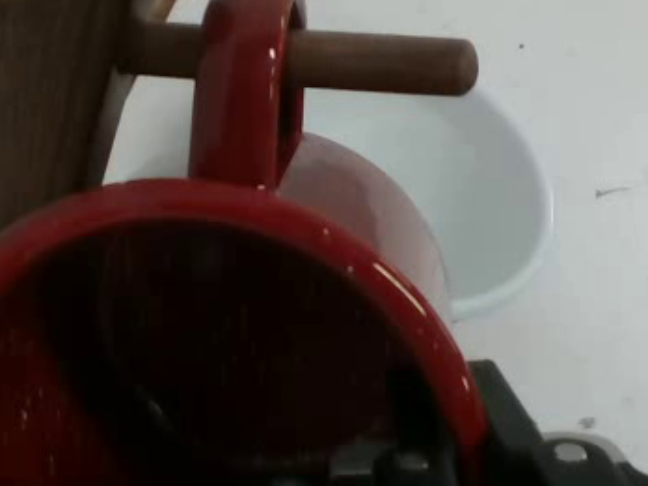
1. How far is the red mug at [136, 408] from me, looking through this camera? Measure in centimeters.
The depth is 24.3 centimeters.
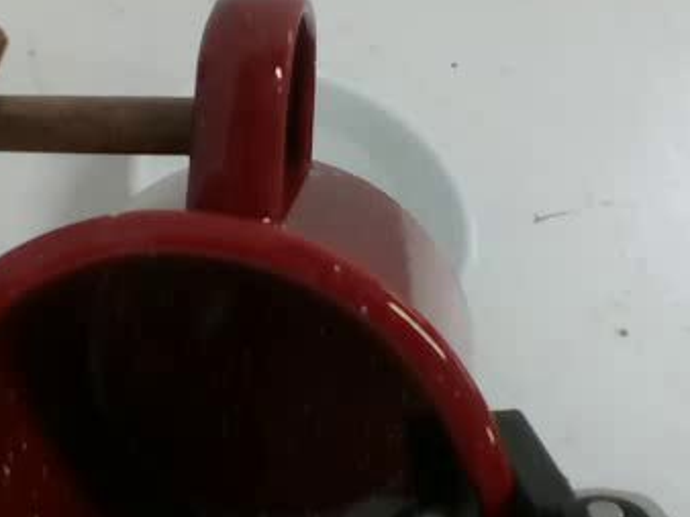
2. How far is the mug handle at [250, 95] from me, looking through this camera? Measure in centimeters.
The depth is 17.6 centimeters.
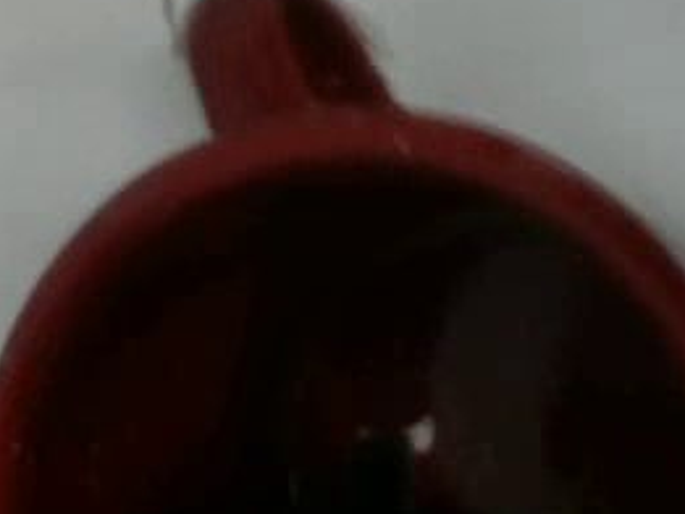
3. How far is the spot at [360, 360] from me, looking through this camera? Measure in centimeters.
The depth is 23.8 centimeters.
